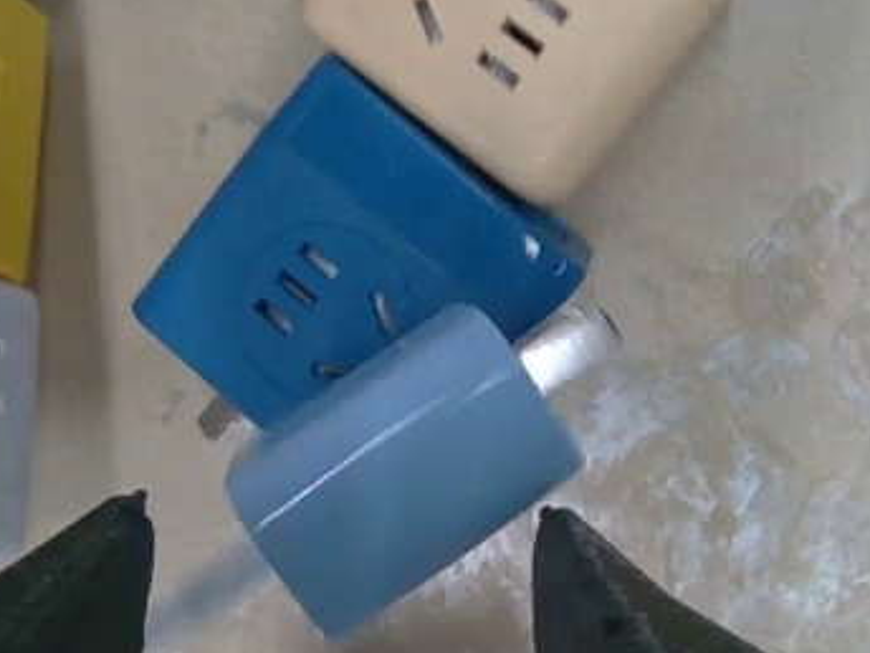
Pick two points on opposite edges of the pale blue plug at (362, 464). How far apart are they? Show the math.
True size: about 3.0 cm
Edge pixels: (316, 395), (437, 576)
Size in pixels = sqrt((437 - 316)^2 + (576 - 395)^2) = 218 px
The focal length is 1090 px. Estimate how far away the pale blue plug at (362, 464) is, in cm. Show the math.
Distance from the camera = focal length * true size / size in pixels = 1090 * 3.0 / 218 = 15.0 cm
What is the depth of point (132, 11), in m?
0.248
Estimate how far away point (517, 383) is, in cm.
14.5
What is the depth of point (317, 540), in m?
0.146
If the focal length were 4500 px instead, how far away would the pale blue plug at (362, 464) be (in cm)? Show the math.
Distance from the camera = focal length * true size / size in pixels = 4500 * 3.0 / 218 = 61.9 cm
